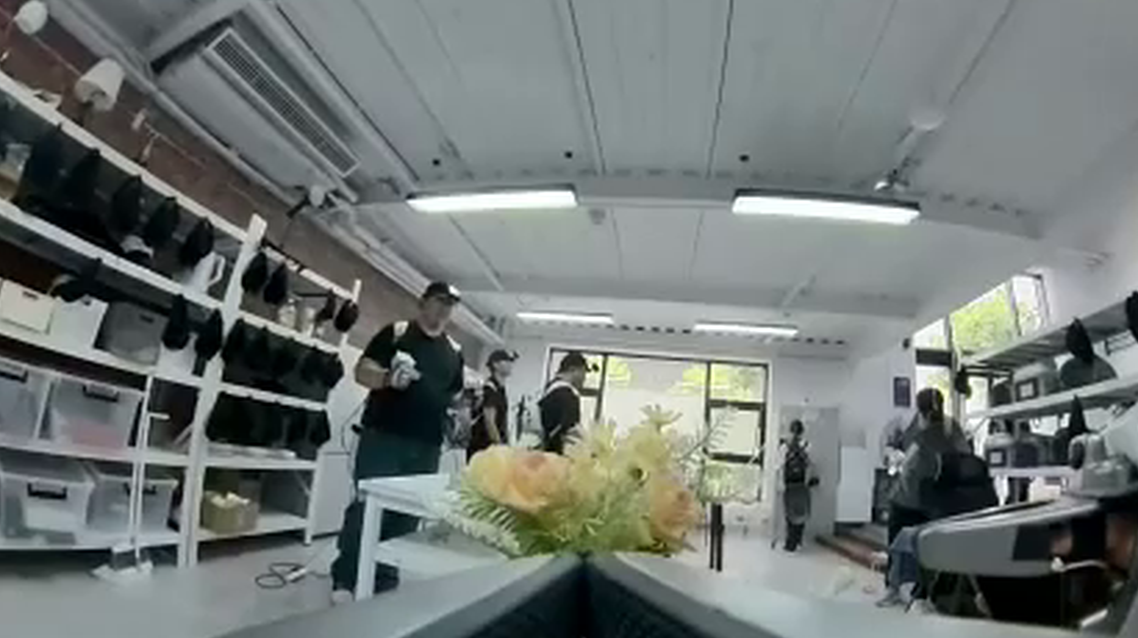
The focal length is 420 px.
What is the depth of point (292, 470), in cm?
278.2
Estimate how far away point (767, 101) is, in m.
2.12
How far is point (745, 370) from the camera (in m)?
5.47
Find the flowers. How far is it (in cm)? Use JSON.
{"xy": [573, 478], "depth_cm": 24.2}
